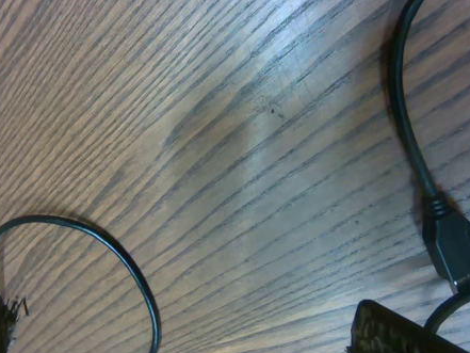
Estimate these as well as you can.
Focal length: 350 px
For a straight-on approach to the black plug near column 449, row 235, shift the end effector 10 cm right and 0 cm up.
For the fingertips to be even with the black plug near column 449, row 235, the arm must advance 4 cm.
